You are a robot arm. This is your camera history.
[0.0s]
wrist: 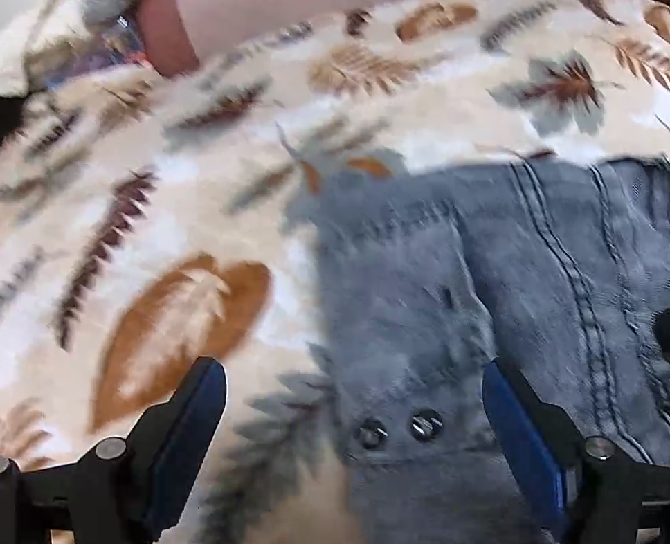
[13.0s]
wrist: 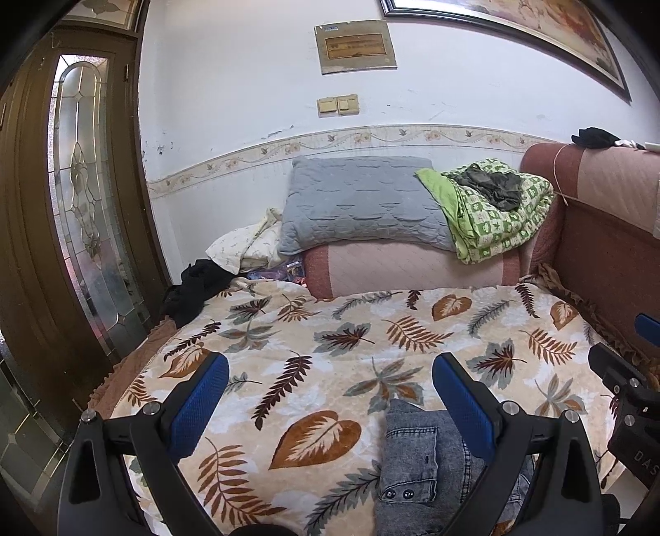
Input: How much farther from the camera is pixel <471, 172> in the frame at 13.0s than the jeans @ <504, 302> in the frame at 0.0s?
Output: 24.3 inches
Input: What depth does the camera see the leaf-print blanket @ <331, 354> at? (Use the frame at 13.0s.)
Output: about 23.0 inches
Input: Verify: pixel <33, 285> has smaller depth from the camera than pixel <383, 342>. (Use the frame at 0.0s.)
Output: no
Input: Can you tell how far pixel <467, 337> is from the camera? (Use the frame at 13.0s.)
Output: about 21.9 inches
